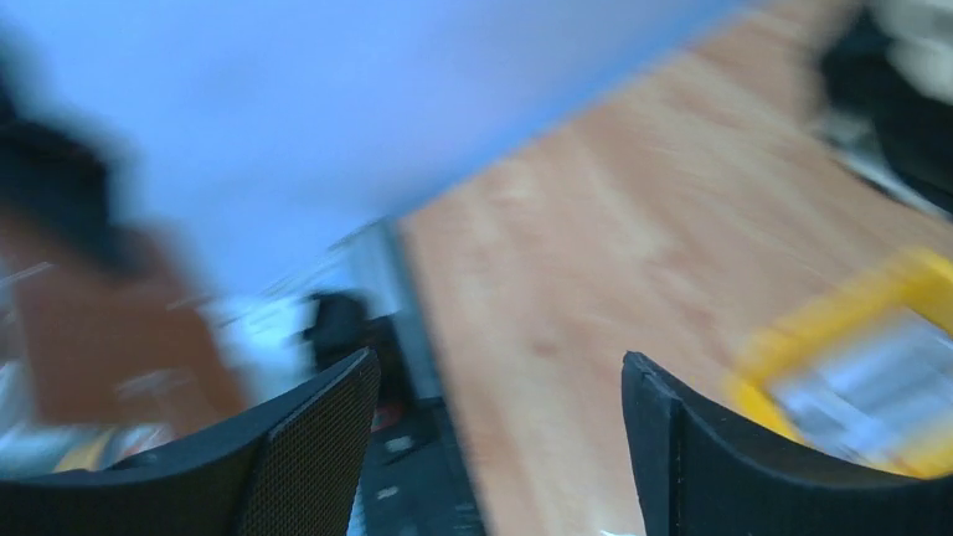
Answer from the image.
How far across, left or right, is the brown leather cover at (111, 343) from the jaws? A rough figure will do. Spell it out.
one hundred eighty-nine millimetres left
